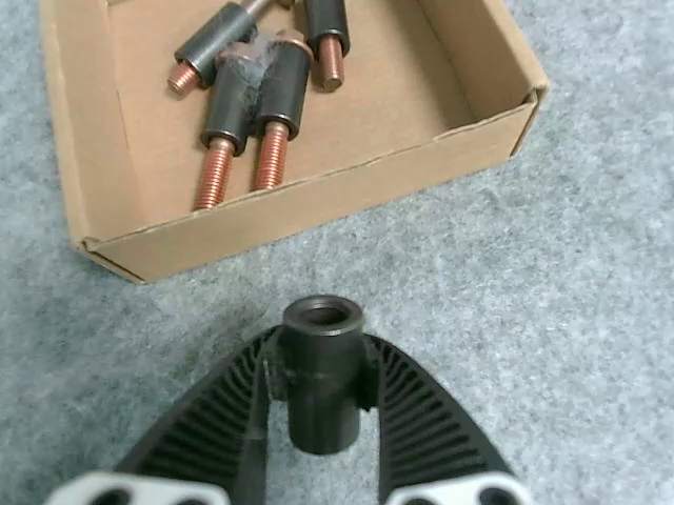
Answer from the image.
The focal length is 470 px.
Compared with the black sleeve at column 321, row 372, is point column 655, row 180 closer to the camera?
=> no
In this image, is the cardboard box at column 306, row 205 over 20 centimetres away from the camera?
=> no
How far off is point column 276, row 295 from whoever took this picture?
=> about 16.9 centimetres
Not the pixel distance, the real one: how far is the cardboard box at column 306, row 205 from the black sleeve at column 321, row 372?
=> about 6.5 centimetres
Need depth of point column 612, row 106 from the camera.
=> about 18.5 centimetres
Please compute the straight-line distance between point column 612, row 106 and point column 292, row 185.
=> about 13.1 centimetres
